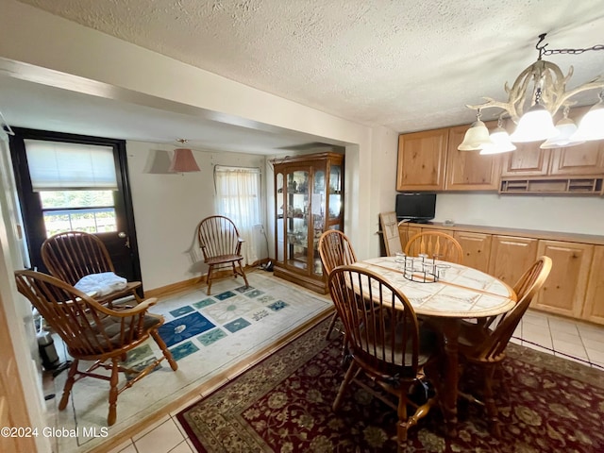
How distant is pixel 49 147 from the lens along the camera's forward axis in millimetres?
2668

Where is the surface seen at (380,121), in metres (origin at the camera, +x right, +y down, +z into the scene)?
(0.93, -1.24, 2.87)

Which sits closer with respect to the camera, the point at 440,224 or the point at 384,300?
the point at 384,300

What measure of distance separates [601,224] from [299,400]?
3.50 m

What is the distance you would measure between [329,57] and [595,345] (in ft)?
10.9

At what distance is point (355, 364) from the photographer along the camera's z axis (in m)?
1.60

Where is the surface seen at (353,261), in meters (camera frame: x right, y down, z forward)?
(0.50, 0.35, 2.38)

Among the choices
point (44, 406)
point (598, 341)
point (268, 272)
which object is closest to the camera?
point (44, 406)

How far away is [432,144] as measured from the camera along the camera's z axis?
3.21 m

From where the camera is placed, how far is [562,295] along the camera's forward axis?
8.30 ft

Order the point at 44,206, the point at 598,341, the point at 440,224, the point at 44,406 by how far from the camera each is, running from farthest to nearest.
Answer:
the point at 440,224, the point at 44,206, the point at 598,341, the point at 44,406

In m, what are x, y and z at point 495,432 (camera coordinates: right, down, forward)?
(1.12, 1.19, 1.41)

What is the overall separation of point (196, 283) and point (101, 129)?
2.34 meters

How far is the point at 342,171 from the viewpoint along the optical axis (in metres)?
3.36

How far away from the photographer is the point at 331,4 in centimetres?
106

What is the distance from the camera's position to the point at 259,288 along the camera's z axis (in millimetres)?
3598

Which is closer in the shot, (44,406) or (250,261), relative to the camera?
(44,406)

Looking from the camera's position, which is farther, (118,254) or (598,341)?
(118,254)

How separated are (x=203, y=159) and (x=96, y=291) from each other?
2316 millimetres

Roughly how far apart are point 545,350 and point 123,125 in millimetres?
4491

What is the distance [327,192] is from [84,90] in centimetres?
246

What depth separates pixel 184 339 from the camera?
7.83 ft

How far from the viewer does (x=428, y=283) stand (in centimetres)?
171
